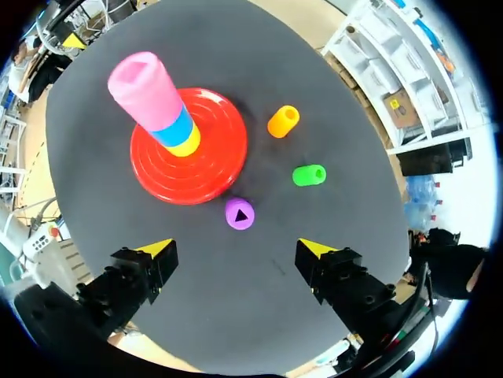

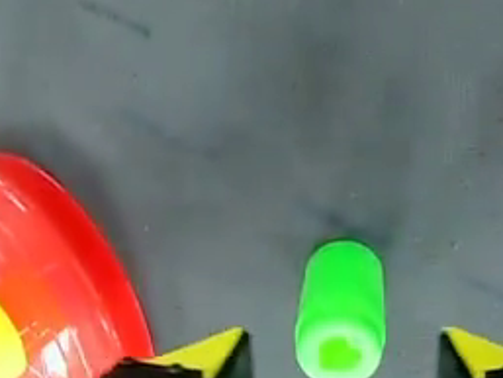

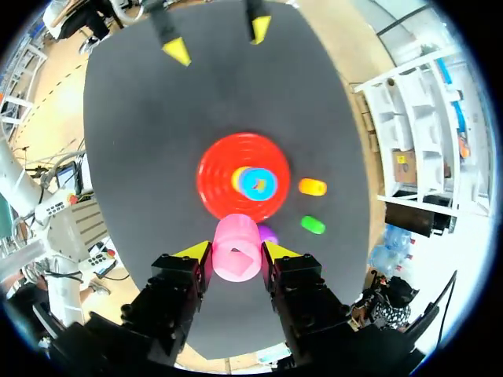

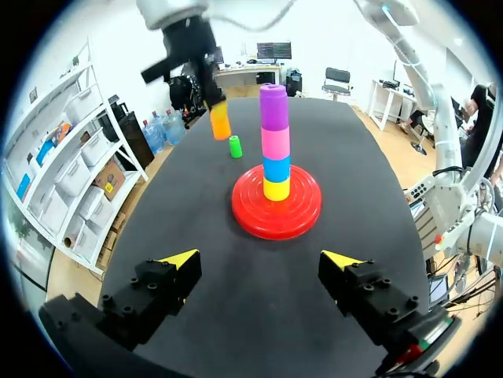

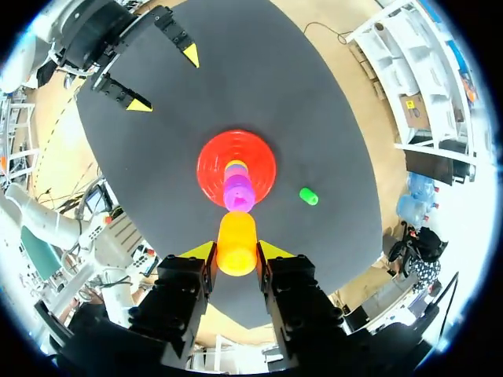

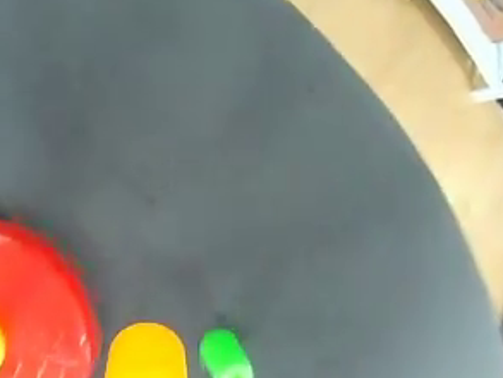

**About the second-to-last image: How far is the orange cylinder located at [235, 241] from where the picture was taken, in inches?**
4.0

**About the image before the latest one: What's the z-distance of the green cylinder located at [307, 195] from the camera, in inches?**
14.0

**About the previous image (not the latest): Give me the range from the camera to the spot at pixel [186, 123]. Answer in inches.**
13.3

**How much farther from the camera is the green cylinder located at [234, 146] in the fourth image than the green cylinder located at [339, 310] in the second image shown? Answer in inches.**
11.7

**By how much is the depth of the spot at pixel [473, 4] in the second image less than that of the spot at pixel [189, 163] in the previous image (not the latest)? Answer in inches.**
9.5

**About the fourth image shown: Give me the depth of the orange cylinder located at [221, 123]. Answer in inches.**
10.6

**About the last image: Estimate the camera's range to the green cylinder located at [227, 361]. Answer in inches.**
8.0

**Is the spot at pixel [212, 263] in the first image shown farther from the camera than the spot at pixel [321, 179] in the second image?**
yes

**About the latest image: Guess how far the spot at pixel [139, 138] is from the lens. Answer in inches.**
9.0

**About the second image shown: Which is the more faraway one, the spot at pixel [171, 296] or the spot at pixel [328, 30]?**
spot at pixel [171, 296]

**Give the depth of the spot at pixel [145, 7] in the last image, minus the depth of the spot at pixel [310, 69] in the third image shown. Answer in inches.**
-3.4

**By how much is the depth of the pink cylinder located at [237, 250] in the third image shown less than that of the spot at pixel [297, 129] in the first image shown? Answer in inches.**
5.7

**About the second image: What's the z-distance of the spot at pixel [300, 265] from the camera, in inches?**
5.9

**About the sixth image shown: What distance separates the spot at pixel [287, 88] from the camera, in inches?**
10.1

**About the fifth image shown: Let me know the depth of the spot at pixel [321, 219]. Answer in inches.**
15.9

